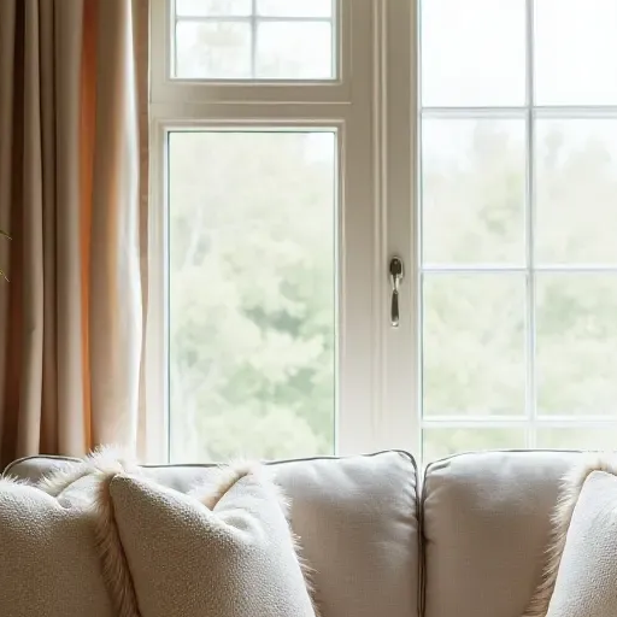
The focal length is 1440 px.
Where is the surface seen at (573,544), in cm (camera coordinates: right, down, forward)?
(57, 51, 307)

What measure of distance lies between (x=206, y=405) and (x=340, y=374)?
0.37 meters

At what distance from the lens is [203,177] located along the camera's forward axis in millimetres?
3908

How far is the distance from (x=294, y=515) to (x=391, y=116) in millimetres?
1177

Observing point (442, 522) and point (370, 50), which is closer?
point (442, 522)

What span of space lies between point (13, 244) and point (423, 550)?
127 cm

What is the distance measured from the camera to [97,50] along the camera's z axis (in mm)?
3701

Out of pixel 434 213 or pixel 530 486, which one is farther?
pixel 434 213

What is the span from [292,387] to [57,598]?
43.5 inches

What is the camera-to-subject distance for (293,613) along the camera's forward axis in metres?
3.00

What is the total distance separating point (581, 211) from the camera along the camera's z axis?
3.84 metres

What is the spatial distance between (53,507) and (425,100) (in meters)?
1.55

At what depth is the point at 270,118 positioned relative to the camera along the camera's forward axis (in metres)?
3.87

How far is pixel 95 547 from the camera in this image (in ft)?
9.82

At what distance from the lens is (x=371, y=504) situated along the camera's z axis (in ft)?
10.8

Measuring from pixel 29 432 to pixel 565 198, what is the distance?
152 cm

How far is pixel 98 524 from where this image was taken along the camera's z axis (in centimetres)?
300

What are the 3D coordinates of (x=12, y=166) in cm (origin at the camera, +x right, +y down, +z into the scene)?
(-73, -35, 368)

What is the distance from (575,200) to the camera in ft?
12.6

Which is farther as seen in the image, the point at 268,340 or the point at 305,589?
the point at 268,340

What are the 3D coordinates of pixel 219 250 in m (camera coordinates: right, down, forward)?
(-0.23, -0.15, 3.90)
